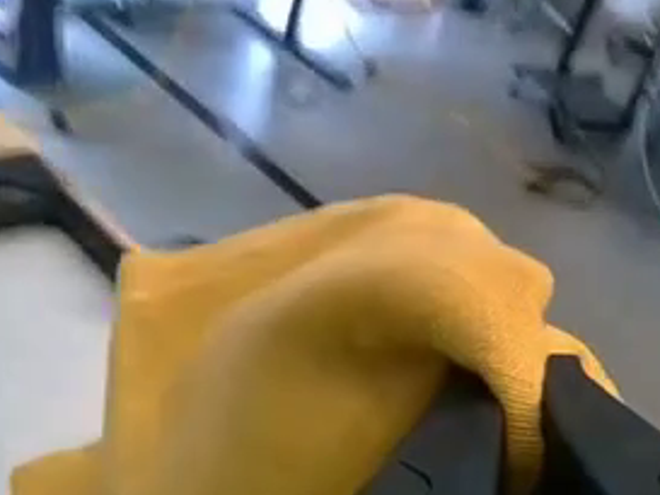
Straight-line distance, pixel <542, 206> to the mustard yellow cloth towel @ <300, 387>: 3.02 metres.
The Euclidean distance from pixel <163, 213> to pixel <622, 288> measures 1.55 metres.
A straight line from pixel <327, 146> to pixel <593, 117> would be 1.42 metres long.
Out of the mustard yellow cloth towel @ <300, 387> and pixel <593, 117>, the one further from the camera is pixel <593, 117>.
The distance from the camera to pixel <484, 88> is 3.95 metres.
Ranking pixel <199, 8> and pixel <327, 146> by depth, the farther comes out as pixel <199, 8>.
